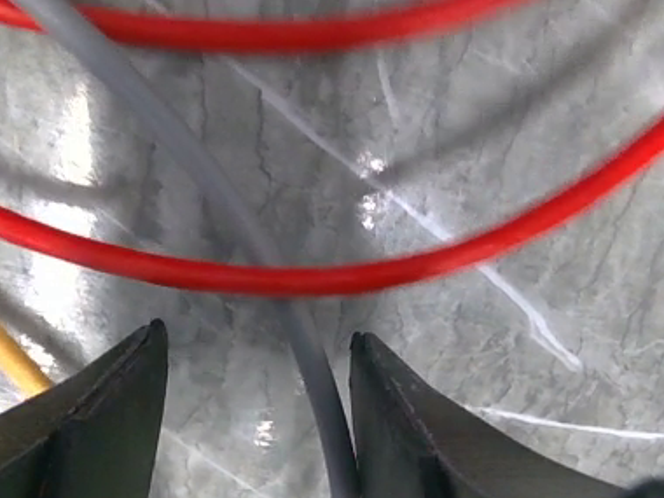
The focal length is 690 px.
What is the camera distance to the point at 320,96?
137mm

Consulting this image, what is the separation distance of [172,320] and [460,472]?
91 millimetres

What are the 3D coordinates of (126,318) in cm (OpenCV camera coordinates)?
(-4.5, 1.5, 14.8)

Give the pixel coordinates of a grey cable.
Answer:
(207, 161)

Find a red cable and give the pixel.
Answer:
[304,275]

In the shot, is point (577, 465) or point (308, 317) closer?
point (308, 317)

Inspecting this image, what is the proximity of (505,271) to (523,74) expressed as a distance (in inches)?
1.71

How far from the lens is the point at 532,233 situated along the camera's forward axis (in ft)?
0.49

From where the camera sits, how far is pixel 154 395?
0.446 feet

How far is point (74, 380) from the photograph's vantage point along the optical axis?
0.353 feet

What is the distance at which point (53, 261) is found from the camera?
5.56 inches

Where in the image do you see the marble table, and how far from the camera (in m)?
(636, 240), 0.159 m

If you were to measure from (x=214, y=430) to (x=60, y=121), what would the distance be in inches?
3.13

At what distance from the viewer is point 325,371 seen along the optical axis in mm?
155

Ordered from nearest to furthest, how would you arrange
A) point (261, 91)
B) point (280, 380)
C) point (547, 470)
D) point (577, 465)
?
1. point (547, 470)
2. point (261, 91)
3. point (280, 380)
4. point (577, 465)

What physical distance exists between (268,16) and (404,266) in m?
0.06

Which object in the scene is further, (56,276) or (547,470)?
(56,276)

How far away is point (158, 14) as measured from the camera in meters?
0.13

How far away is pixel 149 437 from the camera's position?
0.13 metres

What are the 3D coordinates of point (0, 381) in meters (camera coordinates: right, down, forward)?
(-0.075, 0.030, 0.150)
